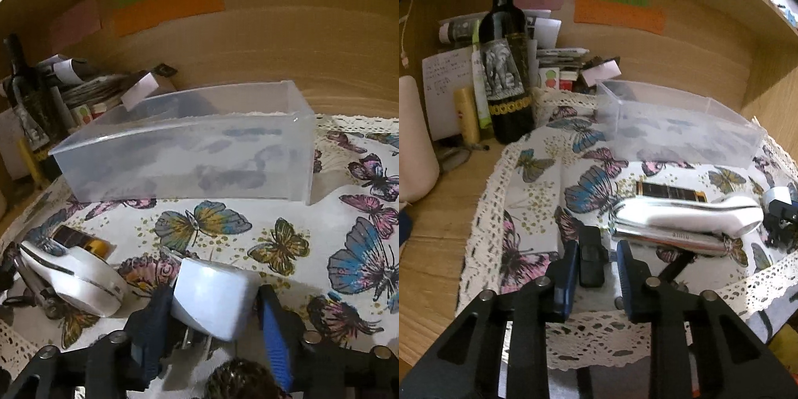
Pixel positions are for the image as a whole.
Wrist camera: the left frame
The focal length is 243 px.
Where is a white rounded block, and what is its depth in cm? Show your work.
Location: (214, 300)
Opposite edges: (174, 288), (252, 310)
Apparent size = √((252 - 174)² + (310 - 288)²) = 81 px
Physical size ≈ 3.5 cm
Depth = focal length · physical size / apparent size = 243 · 3.5 / 81 = 10.5 cm
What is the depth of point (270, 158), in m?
0.172
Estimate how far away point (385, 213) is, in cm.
16.5
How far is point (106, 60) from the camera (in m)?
0.356
